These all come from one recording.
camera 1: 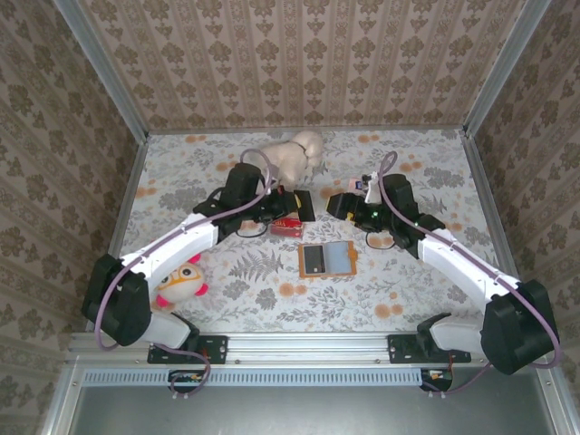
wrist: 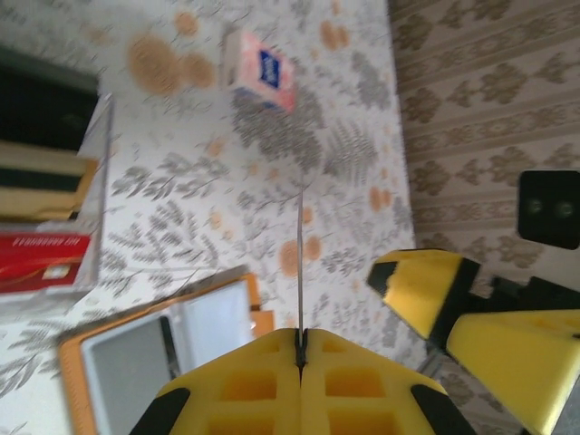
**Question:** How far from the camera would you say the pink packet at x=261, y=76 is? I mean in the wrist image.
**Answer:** 32.1 cm

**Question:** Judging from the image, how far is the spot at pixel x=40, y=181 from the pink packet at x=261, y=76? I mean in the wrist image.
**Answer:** 21.3 cm

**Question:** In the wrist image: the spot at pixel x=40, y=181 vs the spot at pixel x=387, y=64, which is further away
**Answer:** The spot at pixel x=387, y=64

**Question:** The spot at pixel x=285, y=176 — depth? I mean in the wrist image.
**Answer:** 38.0 cm

